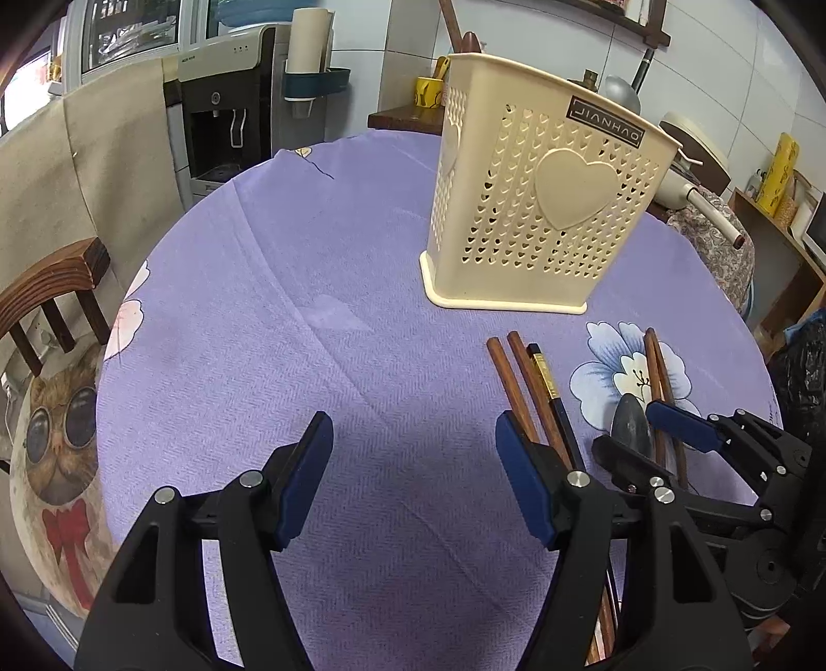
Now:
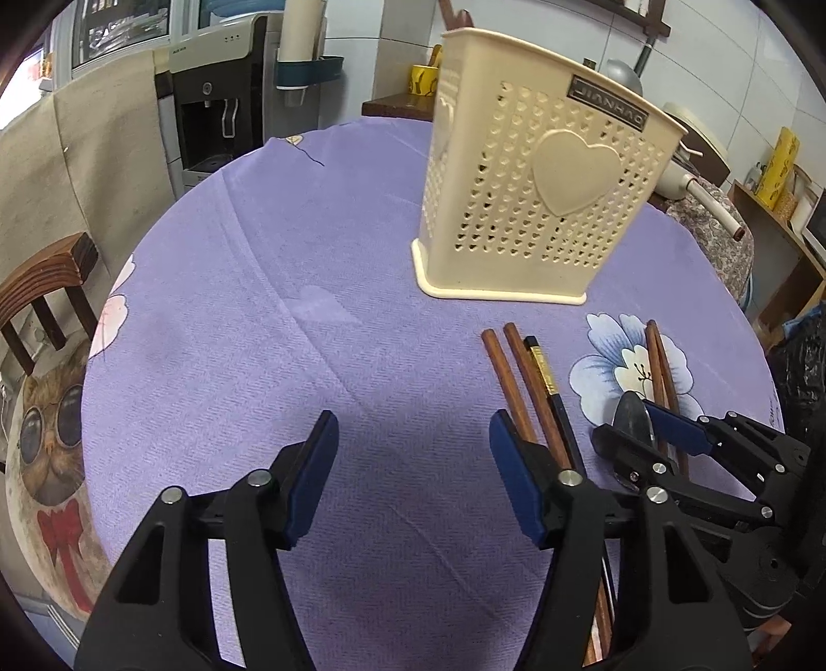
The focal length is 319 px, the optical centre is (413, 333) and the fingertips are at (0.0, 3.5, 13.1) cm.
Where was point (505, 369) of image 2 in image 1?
[508, 375]
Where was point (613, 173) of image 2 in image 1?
[611, 188]
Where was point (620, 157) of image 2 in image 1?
[617, 173]
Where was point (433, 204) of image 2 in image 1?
[441, 219]
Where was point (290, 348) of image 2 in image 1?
[305, 354]
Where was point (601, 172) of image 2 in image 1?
[599, 188]
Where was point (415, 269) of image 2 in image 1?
[423, 280]
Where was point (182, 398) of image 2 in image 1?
[199, 400]
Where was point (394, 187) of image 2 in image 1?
[400, 200]
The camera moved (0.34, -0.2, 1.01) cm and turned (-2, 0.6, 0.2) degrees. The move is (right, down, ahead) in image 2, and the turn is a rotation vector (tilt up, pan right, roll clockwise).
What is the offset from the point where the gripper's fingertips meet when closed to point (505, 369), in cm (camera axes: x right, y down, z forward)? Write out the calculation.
Same point in image 1: (508, 375)
Lens distortion: small
Corrected for the turn = (508, 375) rotated by (2, -0.6, -0.2) degrees = (504, 363)
Disparity in y = 363 - 369 = -6 px, too small to triangulate
Depth by eye ~ 16.4 cm
Right of the camera ~ 4.9 cm
Down from the camera ~ 1.9 cm
From the fingertips = (right, down, depth) - fingertips = (4.9, 1.9, 16.4) - (0.0, 3.5, 13.1) = (4.9, -1.6, 3.3) cm
Between the fingers? no
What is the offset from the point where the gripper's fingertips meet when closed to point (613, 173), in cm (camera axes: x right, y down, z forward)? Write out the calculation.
Same point in image 1: (611, 188)
Lens distortion: too large to triangulate
Depth by eye ~ 13.0 cm
Right of the camera ~ 10.7 cm
Down from the camera ~ -8.6 cm
From the fingertips = (right, down, depth) - fingertips = (10.7, -8.6, 13.0) - (0.0, 3.5, 13.1) = (10.7, -12.1, -0.1) cm
Between the fingers? no
